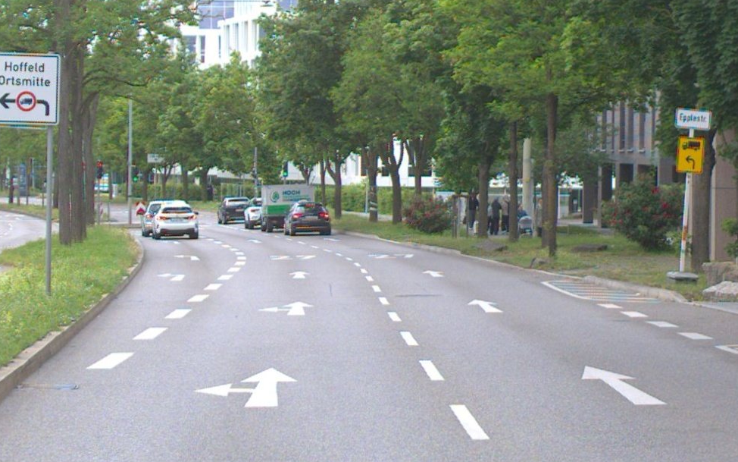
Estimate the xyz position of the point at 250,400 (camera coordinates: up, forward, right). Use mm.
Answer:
(-1386, 21344, -978)

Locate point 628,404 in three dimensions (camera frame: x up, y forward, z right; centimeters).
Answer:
(-138, 2074, 207)

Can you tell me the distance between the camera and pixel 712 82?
5064 centimetres

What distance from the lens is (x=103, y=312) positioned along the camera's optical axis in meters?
36.6

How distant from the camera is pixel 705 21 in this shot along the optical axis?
4665cm

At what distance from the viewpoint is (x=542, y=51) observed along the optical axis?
60769mm

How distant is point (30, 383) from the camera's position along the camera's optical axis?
2189 cm

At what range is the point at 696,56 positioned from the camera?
50.3 m

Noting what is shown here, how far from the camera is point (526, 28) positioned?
6182cm

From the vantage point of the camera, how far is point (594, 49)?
5380cm

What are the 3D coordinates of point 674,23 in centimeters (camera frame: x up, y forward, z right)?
(419, 5293, 622)

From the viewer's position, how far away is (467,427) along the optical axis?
60.5 ft
